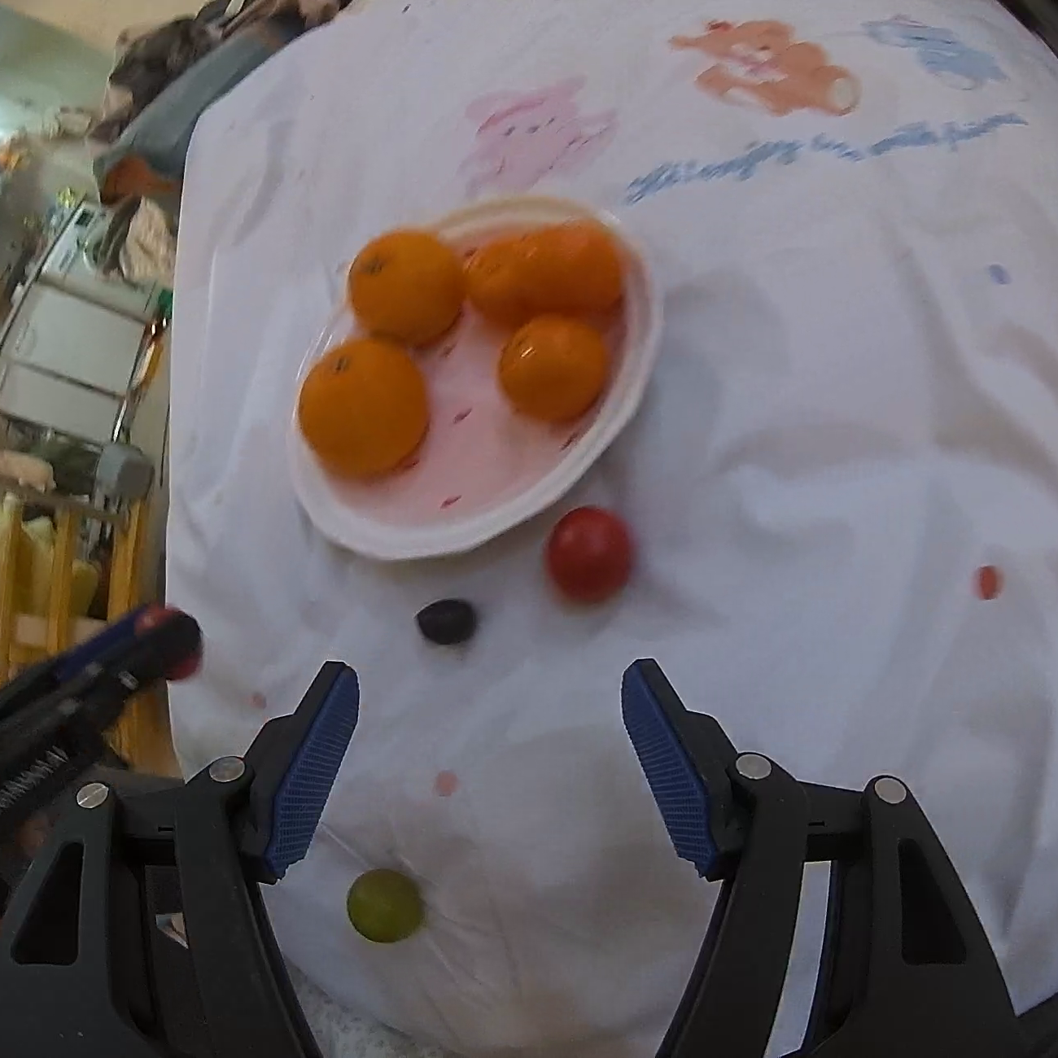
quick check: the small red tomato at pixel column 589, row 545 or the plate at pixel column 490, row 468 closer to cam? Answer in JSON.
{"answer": "small red tomato"}

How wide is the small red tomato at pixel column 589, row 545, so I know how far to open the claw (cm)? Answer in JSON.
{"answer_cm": 2.9}

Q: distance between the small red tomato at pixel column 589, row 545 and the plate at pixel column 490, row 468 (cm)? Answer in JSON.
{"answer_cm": 6.8}

